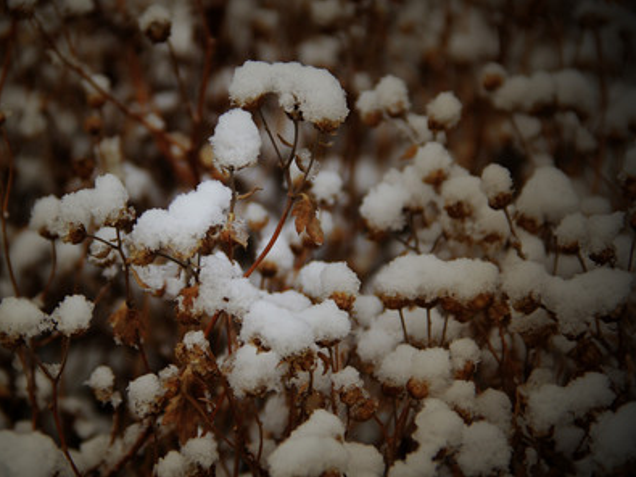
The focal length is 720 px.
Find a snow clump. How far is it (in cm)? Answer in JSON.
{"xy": [292, 91], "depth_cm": 33.7}
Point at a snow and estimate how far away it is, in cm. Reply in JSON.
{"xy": [435, 279], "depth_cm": 38.1}
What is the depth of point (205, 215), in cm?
34.6
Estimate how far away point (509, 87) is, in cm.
52.6
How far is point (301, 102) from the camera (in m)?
0.337
